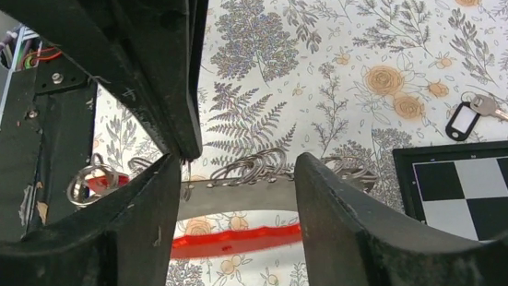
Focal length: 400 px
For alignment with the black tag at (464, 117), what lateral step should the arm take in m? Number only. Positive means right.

0.226

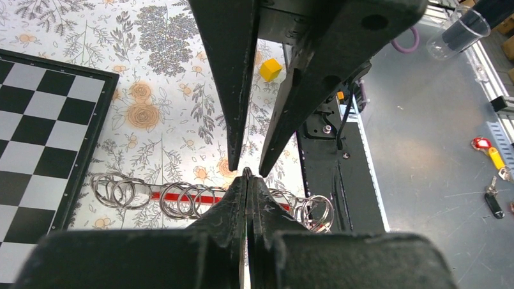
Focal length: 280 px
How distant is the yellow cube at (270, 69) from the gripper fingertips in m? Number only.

0.349

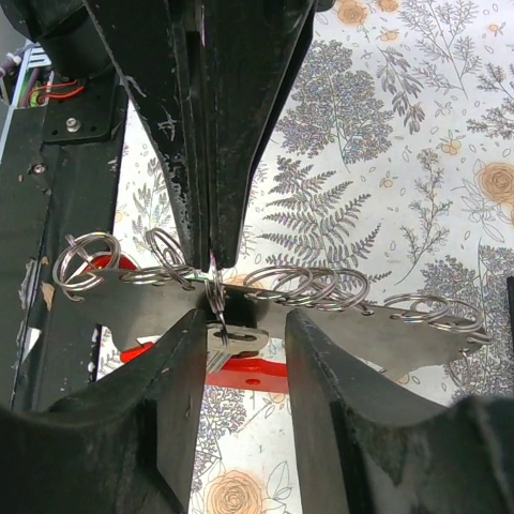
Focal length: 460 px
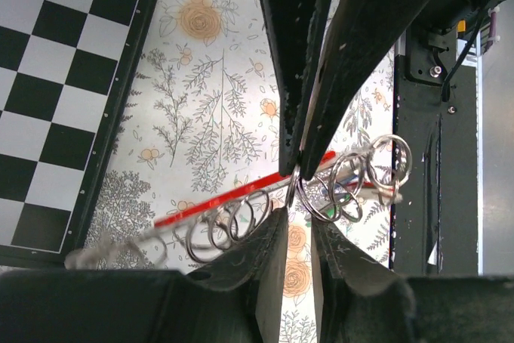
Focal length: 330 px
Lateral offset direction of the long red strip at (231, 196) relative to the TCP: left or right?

left

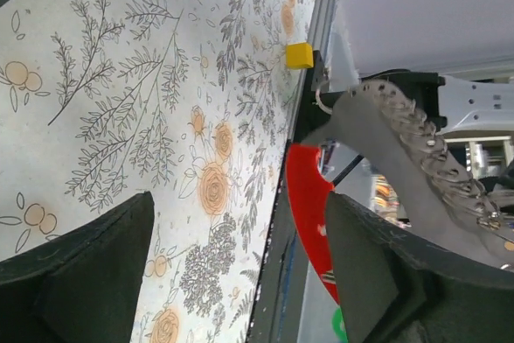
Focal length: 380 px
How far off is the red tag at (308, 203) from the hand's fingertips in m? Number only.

0.072

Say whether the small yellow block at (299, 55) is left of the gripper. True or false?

false

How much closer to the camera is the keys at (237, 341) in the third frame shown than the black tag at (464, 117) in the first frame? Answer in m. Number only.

0.230

